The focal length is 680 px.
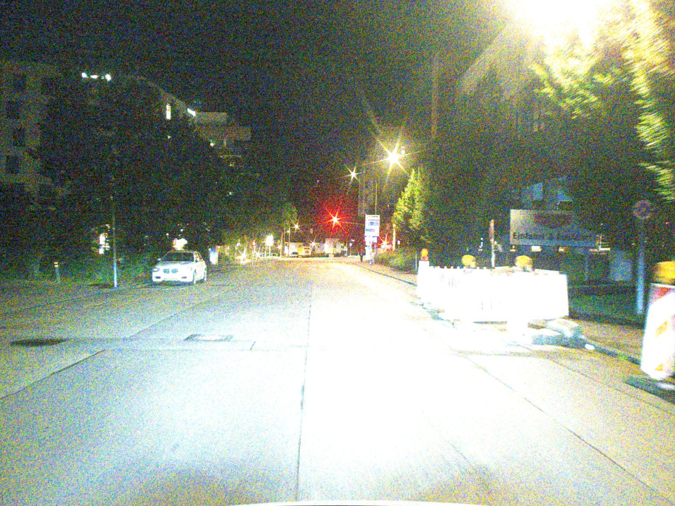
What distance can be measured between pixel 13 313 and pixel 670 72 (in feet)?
47.3

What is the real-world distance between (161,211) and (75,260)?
259 inches

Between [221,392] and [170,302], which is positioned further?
[170,302]

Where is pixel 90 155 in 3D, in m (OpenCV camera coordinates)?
(-11.65, -4.36, 31.93)

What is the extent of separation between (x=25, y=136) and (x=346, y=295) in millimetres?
63245

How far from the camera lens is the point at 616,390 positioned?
8.27 m

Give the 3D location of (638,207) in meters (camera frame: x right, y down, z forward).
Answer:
(7.08, -1.02, 16.11)

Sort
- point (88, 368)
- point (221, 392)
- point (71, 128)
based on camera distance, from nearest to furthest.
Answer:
point (221, 392)
point (88, 368)
point (71, 128)

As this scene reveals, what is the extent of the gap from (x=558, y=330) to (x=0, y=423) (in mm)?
9888

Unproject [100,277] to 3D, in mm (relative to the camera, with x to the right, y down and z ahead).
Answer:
(-10150, 1015, 29049)

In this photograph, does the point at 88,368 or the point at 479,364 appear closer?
the point at 88,368

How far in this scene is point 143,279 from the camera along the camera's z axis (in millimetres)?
31141

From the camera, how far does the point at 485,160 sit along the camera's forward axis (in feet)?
121

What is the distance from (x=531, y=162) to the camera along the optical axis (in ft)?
129

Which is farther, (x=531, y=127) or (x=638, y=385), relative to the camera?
(x=531, y=127)

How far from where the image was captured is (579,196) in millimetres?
17132

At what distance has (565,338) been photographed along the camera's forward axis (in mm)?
12488

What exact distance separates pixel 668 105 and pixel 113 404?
10.2 metres

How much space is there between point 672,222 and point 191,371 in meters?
11.7

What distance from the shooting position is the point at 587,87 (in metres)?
16.0

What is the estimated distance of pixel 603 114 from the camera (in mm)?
15856

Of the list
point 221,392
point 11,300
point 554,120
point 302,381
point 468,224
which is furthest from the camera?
point 468,224

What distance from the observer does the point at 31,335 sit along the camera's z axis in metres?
11.9
